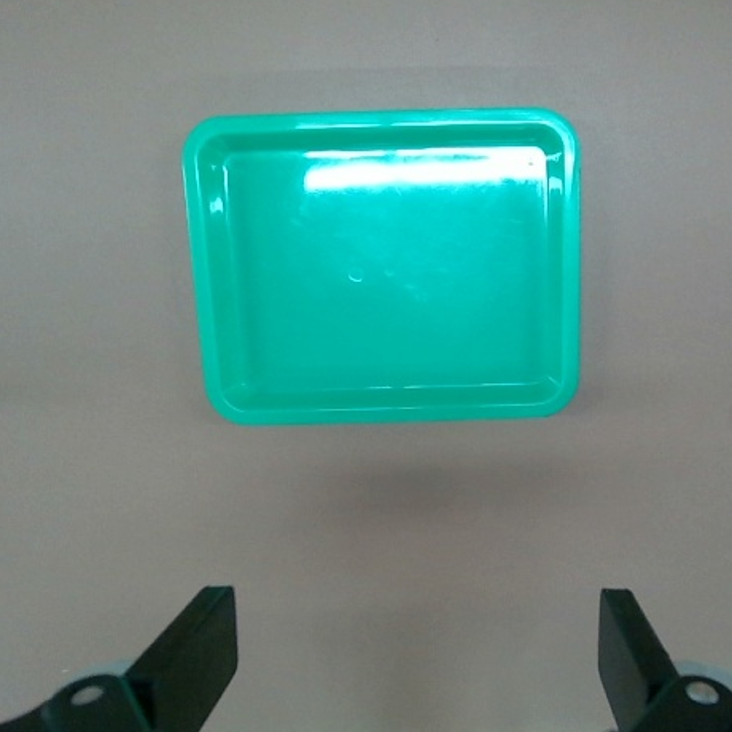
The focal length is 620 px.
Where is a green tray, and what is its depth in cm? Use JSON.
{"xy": [381, 268], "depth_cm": 55.6}
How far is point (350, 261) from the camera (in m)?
0.55
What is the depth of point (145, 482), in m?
0.60
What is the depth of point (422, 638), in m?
0.64
